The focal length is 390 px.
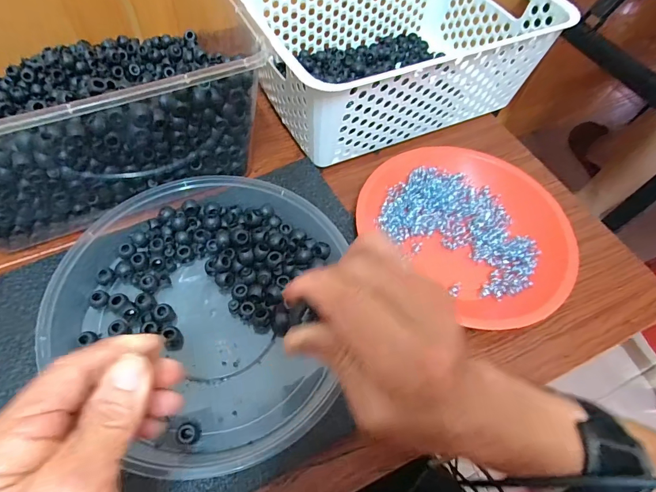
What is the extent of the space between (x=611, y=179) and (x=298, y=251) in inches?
34.00

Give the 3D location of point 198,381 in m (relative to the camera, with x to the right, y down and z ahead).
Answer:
(-0.099, 0.102, 0.286)

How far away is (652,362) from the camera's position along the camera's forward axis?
2.977 ft

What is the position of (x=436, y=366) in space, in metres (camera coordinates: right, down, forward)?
(0.043, 0.049, 0.161)

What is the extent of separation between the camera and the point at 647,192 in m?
0.654

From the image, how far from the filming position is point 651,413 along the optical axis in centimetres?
83.9

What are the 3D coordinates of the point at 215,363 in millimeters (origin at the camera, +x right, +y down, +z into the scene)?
(-89, 91, 295)

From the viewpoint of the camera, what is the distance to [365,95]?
1.154 feet

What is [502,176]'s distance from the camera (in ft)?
1.355

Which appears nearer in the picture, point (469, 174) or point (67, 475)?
point (67, 475)

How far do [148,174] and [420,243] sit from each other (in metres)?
0.258

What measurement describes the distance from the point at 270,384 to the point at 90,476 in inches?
6.34

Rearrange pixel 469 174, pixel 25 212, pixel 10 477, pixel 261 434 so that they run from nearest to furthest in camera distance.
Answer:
pixel 10 477, pixel 261 434, pixel 25 212, pixel 469 174

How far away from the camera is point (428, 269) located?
36.8cm

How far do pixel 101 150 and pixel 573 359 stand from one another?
42.0 cm

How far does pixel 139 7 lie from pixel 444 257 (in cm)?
47.5

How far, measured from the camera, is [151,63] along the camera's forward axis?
17.49 inches

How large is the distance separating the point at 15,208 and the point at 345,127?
0.291 m

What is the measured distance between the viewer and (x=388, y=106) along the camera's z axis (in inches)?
15.23

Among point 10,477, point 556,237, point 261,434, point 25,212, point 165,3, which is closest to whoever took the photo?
point 10,477

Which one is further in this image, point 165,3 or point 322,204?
point 165,3

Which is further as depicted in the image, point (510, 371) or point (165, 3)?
point (165, 3)

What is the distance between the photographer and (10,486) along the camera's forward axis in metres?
0.128
